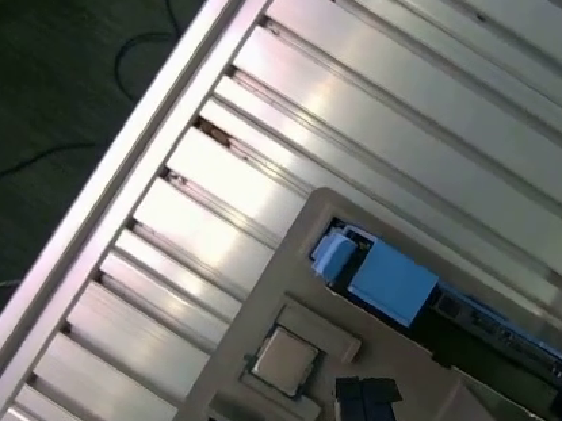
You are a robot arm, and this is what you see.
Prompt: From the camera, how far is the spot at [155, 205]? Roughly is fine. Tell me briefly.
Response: I'd say 362 millimetres.

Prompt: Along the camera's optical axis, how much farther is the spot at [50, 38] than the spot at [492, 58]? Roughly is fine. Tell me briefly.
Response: 893 millimetres, approximately.

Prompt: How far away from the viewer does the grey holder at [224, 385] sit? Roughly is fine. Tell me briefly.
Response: I'd estimate 346 millimetres.

